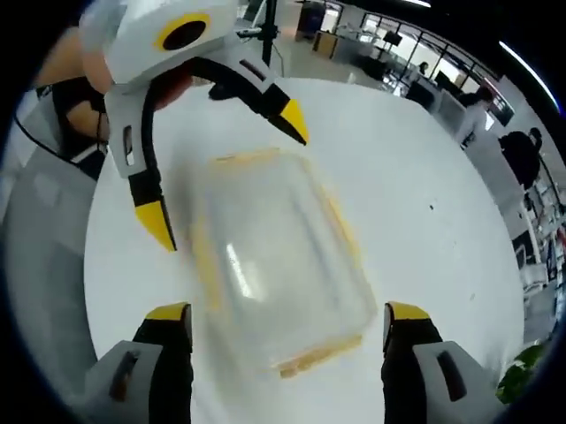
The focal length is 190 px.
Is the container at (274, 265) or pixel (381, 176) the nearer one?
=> The container at (274, 265)
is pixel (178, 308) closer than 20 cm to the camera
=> Yes
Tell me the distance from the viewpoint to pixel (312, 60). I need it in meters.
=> 2.780 m
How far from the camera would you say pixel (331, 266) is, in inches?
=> 8.0 in
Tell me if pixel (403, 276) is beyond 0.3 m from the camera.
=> No
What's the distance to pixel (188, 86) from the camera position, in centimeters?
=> 11.8 cm
